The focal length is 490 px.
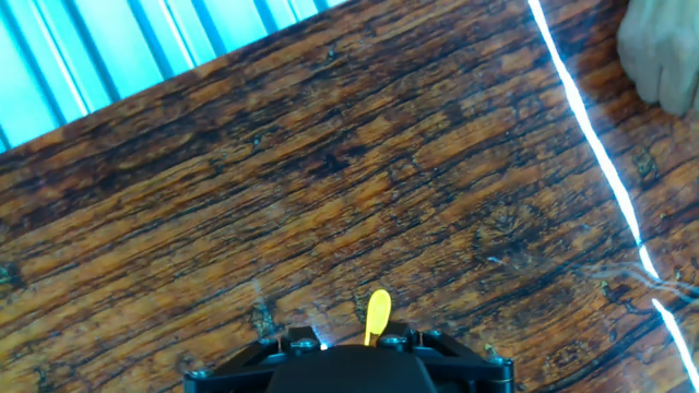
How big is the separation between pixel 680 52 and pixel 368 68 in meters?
0.207

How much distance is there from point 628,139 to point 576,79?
0.063 meters

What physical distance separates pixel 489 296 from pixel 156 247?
246 mm

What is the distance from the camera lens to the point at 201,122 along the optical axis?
1.133 ft

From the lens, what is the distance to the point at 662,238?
1.285ft

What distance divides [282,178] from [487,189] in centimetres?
15.4

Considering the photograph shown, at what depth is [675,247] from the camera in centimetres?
39.3

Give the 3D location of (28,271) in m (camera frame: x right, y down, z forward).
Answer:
(-0.220, 0.046, 0.334)

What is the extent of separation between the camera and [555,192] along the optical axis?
37.9 cm

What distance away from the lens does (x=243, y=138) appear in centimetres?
34.8

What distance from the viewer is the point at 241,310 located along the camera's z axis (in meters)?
0.354

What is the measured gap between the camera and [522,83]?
37.3cm

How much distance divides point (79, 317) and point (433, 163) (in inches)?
10.69

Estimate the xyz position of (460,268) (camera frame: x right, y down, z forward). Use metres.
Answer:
(0.081, 0.049, 0.373)

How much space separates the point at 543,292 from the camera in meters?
0.381

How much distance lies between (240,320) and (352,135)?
0.509 ft

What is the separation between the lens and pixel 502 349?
0.379 meters

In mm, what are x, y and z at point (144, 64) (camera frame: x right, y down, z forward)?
(-143, -95, 339)
